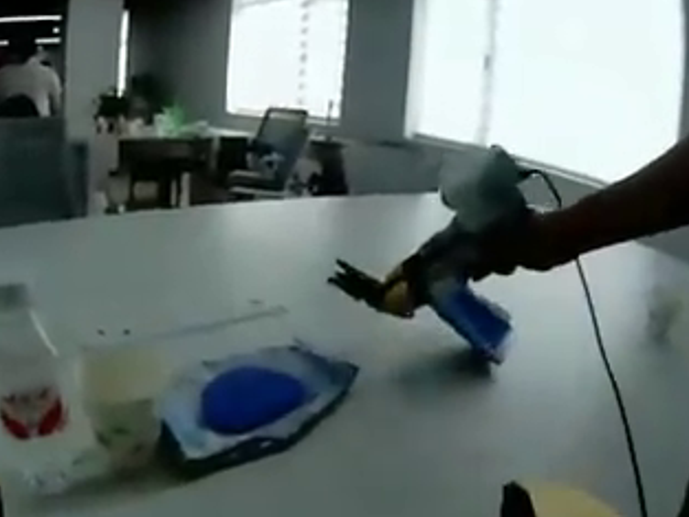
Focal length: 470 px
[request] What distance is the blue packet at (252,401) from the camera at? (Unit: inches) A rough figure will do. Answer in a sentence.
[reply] The range from the camera to the blue packet at (252,401) is 16 inches.
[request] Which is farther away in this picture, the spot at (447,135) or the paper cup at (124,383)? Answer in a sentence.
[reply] Of the spot at (447,135) and the paper cup at (124,383), the one sitting further away is the spot at (447,135).
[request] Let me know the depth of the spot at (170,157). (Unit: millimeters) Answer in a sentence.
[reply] The depth of the spot at (170,157) is 3167 millimeters.
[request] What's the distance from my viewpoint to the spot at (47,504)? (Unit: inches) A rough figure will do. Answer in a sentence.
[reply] Measured from the camera, the spot at (47,504) is 11 inches away.
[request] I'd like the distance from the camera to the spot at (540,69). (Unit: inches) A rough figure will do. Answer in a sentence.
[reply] The spot at (540,69) is at a depth of 91 inches.
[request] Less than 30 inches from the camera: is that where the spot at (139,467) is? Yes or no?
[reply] yes
